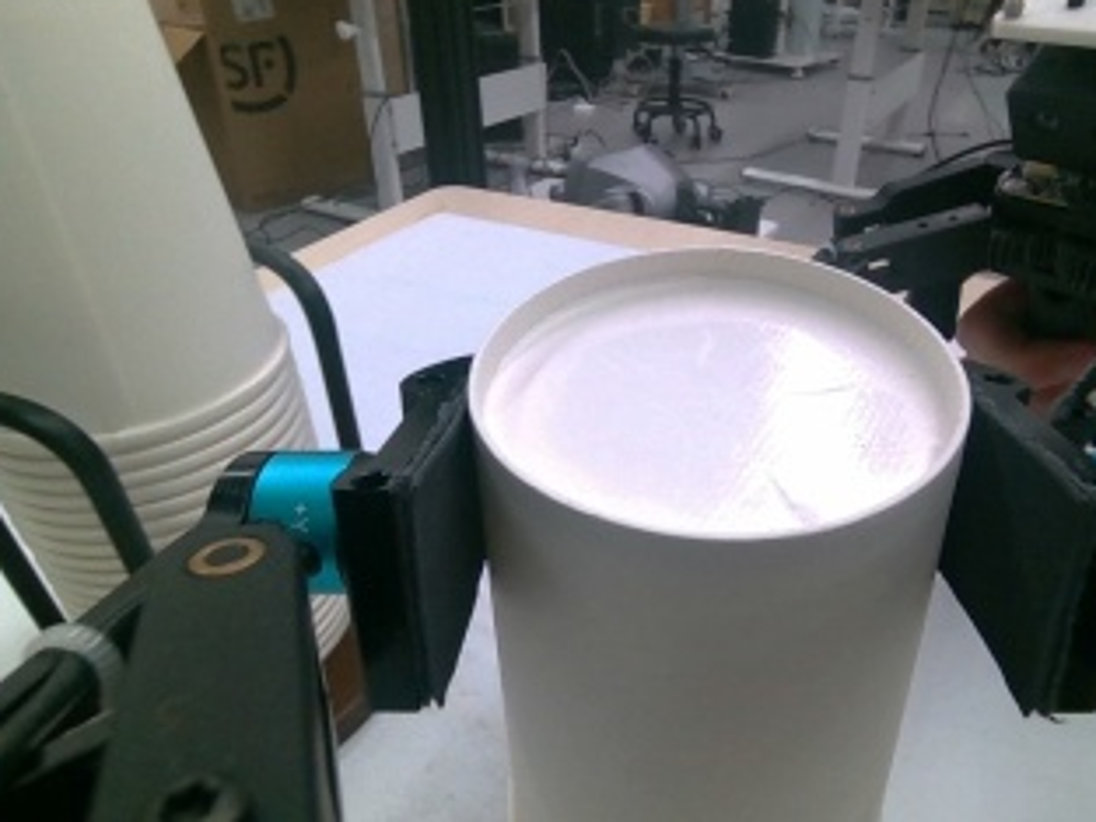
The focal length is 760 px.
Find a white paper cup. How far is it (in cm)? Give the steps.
Location: (723, 393)
Edges: (491, 535), (940, 535)
Size in the image = 940 − 491 = 449 px
Actual size ≈ 5.0 cm
Depth = focal length × actual size / size in the image = 760 × 5.0 / 449 = 8.5 cm
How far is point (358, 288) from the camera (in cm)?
49.4
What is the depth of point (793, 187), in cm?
267.7
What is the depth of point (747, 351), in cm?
10.0
